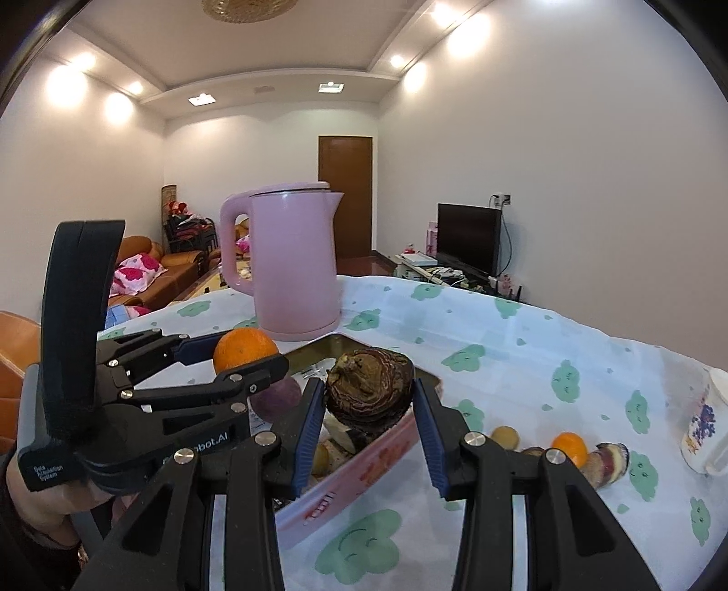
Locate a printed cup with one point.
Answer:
(707,425)

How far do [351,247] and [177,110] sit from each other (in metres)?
3.900

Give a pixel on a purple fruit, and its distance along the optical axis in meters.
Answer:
(277, 399), 0.227 meters

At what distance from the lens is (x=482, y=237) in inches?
67.03

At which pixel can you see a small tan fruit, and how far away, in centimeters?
(505, 437), 20.7 centimeters

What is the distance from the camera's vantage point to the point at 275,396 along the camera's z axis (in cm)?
22.7

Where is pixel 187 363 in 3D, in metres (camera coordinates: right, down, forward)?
(-0.125, 0.035, 0.163)

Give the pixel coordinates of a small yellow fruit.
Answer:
[321, 458]

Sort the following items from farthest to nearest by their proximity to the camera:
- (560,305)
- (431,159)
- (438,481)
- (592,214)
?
1. (431,159)
2. (560,305)
3. (592,214)
4. (438,481)

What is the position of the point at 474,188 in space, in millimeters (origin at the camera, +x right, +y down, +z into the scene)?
(820, -959, 1883)

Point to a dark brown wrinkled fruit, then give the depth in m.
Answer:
(371,390), 0.111 m

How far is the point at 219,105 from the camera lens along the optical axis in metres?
3.017

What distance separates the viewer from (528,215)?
1.412 m

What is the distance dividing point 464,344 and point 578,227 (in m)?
1.263

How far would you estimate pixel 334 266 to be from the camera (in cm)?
43.0

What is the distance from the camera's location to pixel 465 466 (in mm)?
68

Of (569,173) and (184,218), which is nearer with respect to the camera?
(569,173)

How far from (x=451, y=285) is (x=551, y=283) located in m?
0.664

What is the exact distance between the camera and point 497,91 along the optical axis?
53.05 inches

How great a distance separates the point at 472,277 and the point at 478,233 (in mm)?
306

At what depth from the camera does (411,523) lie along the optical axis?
15.4 centimetres

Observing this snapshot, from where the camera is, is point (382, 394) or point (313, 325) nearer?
point (382, 394)
